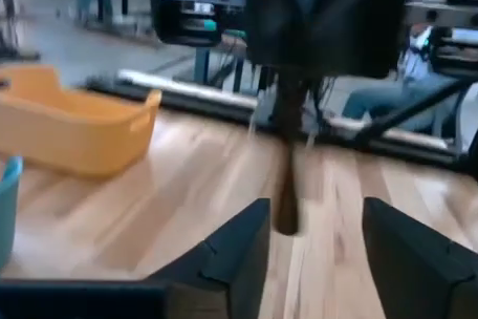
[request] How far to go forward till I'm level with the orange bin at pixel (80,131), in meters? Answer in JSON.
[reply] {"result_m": 0.242}
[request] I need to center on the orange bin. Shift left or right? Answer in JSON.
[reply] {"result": "left"}
